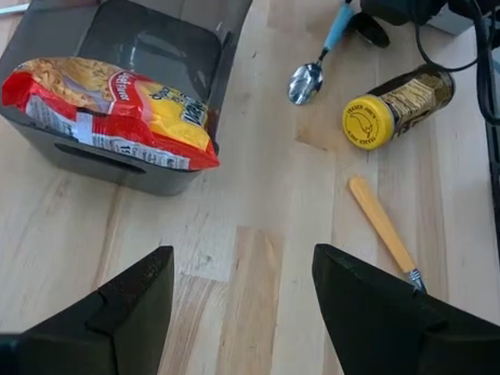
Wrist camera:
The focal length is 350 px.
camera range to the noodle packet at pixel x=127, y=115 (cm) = 18.1
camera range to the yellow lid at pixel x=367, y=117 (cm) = 31.3
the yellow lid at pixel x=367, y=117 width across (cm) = 4.6
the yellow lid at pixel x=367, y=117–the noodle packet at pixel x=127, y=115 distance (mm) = 227
